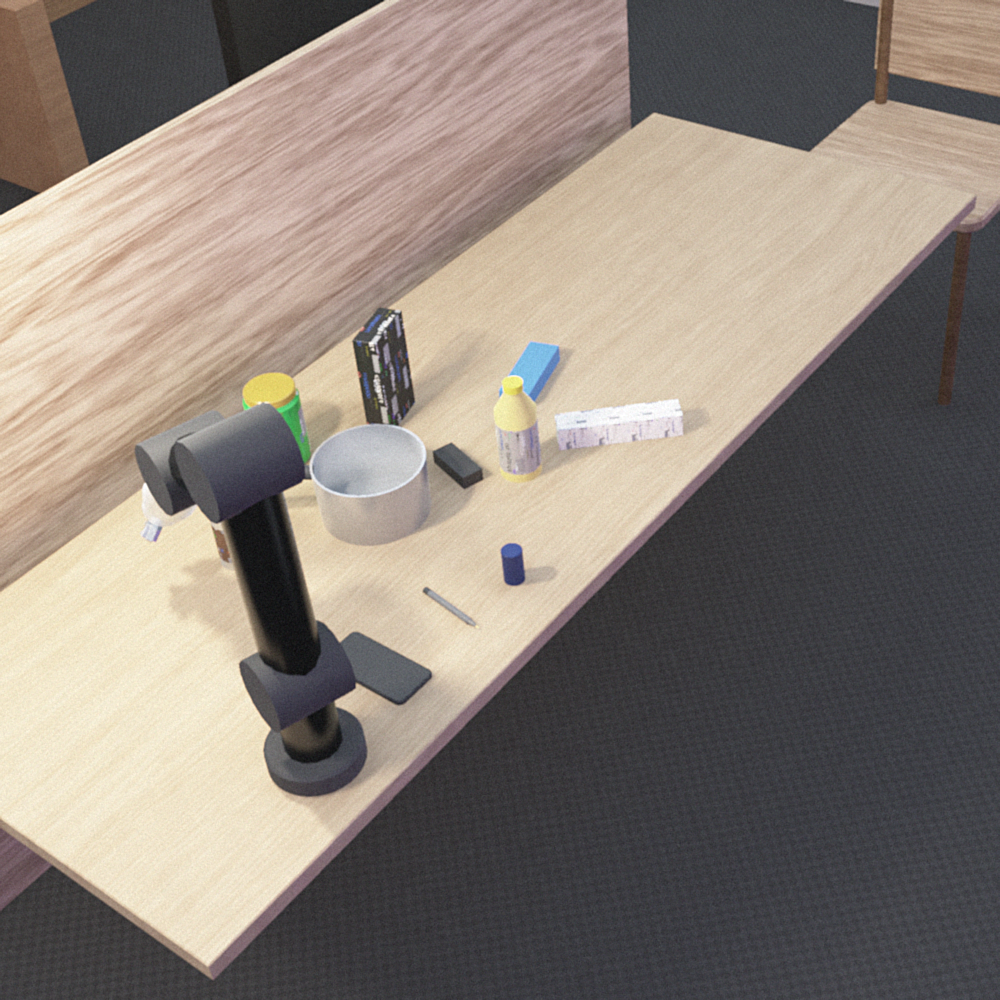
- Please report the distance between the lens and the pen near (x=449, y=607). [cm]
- 214 cm.
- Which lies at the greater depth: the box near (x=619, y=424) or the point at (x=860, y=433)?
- The point at (x=860, y=433).
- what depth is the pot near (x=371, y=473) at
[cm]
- 239 cm.
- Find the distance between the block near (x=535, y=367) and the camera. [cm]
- 253 cm.
